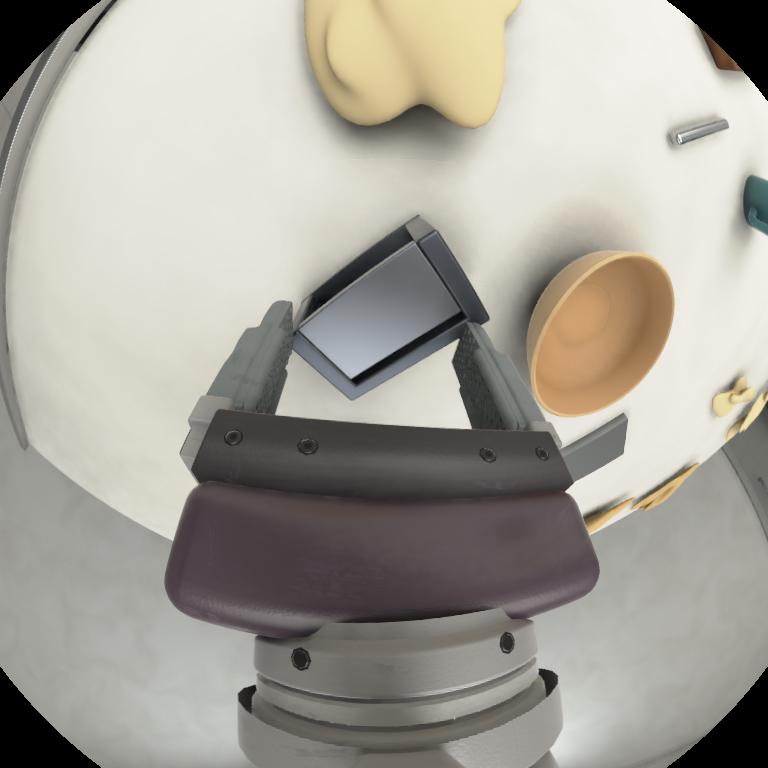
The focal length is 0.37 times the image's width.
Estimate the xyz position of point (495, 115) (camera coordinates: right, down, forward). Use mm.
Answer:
(68, -163, 110)

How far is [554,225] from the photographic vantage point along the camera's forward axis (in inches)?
6.19

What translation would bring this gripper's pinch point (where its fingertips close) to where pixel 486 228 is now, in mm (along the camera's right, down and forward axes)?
(71, -75, 12)

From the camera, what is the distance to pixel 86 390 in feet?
0.763

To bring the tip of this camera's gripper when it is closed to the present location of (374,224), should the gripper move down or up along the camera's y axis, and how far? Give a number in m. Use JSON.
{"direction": "up", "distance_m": 0.072}

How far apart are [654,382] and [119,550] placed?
2.981m

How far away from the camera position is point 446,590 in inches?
1.59

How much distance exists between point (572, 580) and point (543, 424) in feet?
0.193

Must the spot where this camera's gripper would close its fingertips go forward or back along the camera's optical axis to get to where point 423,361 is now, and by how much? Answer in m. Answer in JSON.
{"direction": "forward", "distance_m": 0.083}

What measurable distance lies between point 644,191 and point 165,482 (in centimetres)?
71.4

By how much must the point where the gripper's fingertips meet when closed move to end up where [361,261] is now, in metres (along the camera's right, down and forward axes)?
(-0.011, -0.051, 0.021)

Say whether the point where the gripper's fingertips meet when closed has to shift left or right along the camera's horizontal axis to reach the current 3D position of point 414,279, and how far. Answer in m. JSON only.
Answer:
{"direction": "right", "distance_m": 0.018}

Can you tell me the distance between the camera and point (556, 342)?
0.704 feet

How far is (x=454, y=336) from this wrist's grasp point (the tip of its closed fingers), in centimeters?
4.2

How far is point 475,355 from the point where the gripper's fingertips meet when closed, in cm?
5.3

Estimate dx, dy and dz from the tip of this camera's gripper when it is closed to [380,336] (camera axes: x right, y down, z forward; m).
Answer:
(0.001, 0.002, 0.002)

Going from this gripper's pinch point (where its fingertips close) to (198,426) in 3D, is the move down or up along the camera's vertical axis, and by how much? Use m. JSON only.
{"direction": "down", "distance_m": 0.040}

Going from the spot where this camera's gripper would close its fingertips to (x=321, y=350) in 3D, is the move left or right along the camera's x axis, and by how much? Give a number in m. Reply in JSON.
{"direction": "left", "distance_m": 0.032}

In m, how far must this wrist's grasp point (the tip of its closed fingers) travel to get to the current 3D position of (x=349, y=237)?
0.070

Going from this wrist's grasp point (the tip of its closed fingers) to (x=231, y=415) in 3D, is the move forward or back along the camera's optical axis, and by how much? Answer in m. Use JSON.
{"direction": "back", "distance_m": 0.088}
